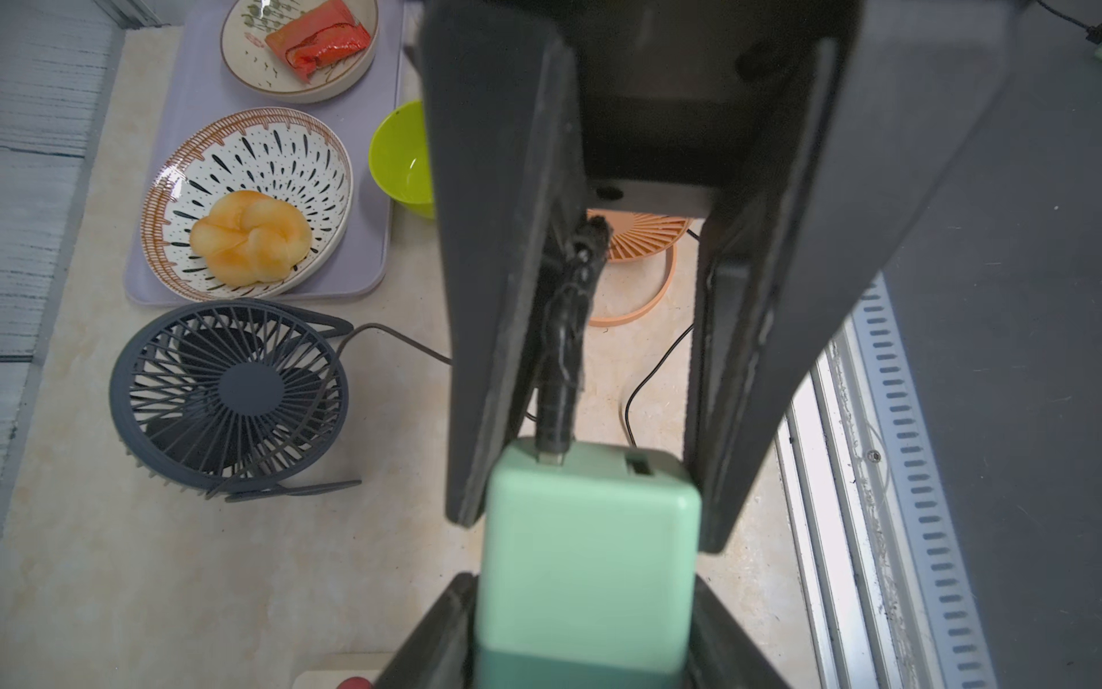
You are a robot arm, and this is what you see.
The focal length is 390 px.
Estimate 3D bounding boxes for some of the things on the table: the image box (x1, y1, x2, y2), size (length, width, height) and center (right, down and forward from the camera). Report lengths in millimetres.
- black desk fan: [110, 299, 361, 502]; [146, 91, 128]; [-211, 33, 297] mm

